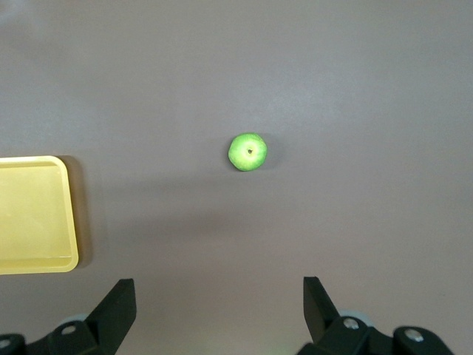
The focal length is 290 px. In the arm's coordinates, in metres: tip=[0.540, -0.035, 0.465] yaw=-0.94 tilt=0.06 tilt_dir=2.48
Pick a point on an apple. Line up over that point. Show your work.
Apple: at (247, 152)
Going straight down, the gripper lands at: (242, 177)
Gap right in the image ≈ 0.011 m
Gap up in the image ≈ 0.058 m
Image right, in the arm's axes = (cos(yaw), sin(yaw)) = (cos(-0.94), sin(-0.94)) = (0.590, -0.808)
Image up, in the arm's axes = (-sin(yaw), cos(yaw)) = (0.808, 0.590)
Move = gap right * image right + gap up * image up = 0.011 * (0.590, -0.808) + 0.058 * (0.808, 0.590) = (0.053, 0.025) m
New position = tip + move = (0.540, -0.035) + (0.053, 0.025) = (0.593, -0.010) m
Distance to move = sqrt(0.053^2 + 0.025^2) = 0.059 m
Lined up to begin with (within 0.02 m)? 0.059 >= 0.02, so no
